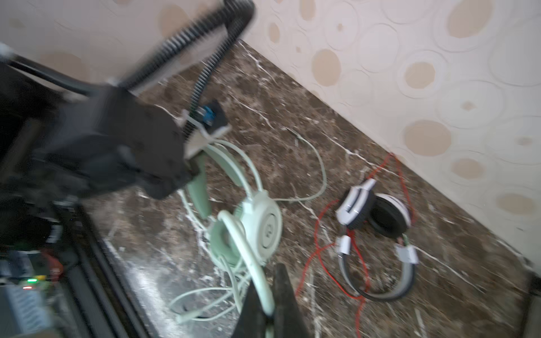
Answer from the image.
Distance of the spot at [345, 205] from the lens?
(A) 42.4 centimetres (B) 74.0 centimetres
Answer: A
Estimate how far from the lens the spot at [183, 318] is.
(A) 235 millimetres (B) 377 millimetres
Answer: B
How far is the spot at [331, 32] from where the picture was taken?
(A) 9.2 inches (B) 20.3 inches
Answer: B
